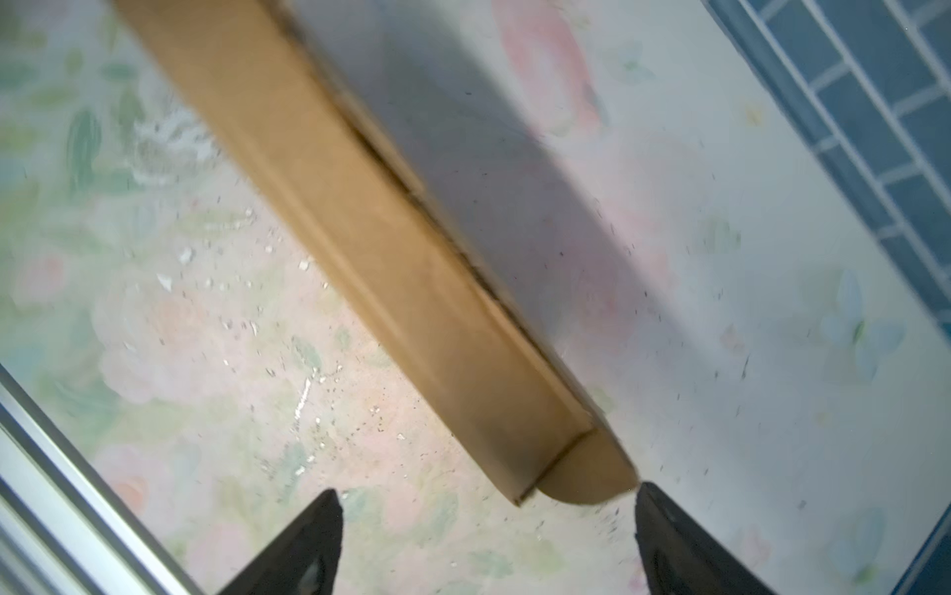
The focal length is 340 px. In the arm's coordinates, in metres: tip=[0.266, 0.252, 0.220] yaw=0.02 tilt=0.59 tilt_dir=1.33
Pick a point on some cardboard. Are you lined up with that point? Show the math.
Cardboard: pixel (332, 174)
Going straight down, the gripper lands at: (439, 396)
Gap right in the picture: about -0.052 m
Gap up in the picture: about 0.103 m
Picture right, in the arm's axes = (cos(yaw), sin(yaw)) = (cos(0.02), sin(0.02)) = (1.000, 0.020)
Picture up, in the arm's axes = (-sin(yaw), cos(yaw)) = (-0.020, 1.000)
Move = gap right * picture right + gap up * picture up = -0.052 * (1.000, 0.020) + 0.103 * (-0.020, 1.000) = (-0.054, 0.102) m
Target = tip + move = (0.266, 0.252) + (-0.054, 0.102) = (0.212, 0.354) m
Length of the move = sqrt((-0.054)^2 + 0.102^2) = 0.115 m
Lined up (within 0.02 m)? 0.115 >= 0.02, so no
